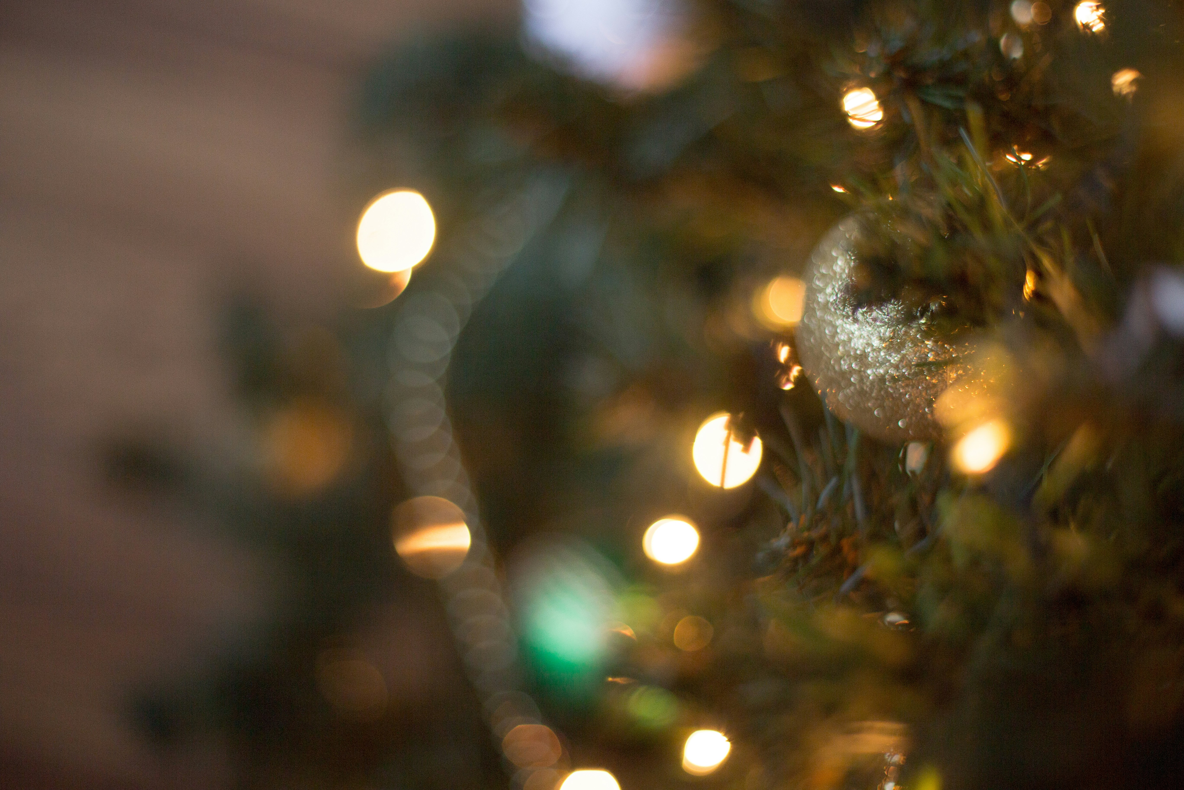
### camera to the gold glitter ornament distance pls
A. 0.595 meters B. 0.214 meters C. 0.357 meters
B

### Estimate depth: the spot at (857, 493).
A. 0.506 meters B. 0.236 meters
B

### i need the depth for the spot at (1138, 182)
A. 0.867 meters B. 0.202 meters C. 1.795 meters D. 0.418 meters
B

